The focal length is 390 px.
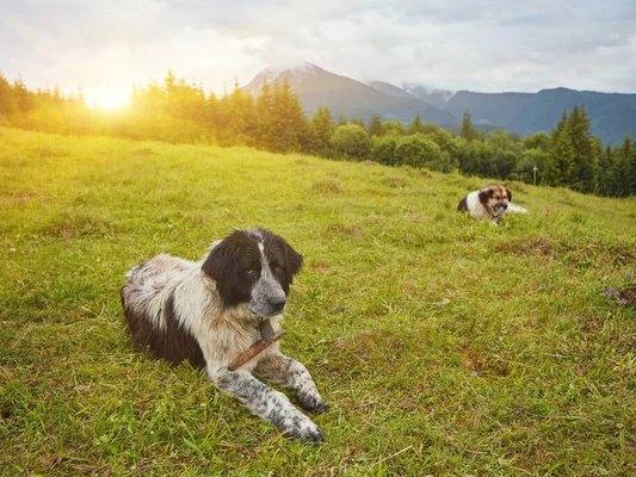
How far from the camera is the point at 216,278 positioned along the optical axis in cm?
352

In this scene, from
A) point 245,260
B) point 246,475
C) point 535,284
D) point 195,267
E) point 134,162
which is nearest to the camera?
point 246,475

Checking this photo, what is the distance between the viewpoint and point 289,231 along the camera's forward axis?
849 centimetres

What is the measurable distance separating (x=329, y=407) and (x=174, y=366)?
1.57 metres

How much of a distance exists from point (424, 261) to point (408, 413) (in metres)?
3.72

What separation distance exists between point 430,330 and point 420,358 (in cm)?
50

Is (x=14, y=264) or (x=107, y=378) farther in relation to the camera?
(x=14, y=264)

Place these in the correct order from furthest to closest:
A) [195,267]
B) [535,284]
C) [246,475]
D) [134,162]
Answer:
[134,162] → [535,284] → [195,267] → [246,475]

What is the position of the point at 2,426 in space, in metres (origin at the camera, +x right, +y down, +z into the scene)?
(-2.27, 1.36, 2.88)

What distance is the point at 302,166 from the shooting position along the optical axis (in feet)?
58.8

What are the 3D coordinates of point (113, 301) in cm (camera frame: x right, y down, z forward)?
(-259, 80, 503)

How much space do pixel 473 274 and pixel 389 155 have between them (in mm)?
61368

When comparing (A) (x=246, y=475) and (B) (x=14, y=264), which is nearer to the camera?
(A) (x=246, y=475)

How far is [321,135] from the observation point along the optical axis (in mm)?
56820

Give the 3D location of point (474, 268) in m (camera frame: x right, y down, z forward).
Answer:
(2.48, 0.48, 6.10)

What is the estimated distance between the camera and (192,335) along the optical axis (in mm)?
3693

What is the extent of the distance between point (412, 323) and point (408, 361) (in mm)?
730

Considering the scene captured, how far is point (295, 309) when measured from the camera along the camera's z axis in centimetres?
507

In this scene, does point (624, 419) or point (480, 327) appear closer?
point (624, 419)

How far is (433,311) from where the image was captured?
187 inches

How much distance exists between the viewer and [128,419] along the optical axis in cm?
298

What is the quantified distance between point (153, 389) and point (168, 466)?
856 mm

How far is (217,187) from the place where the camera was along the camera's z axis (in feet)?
40.3
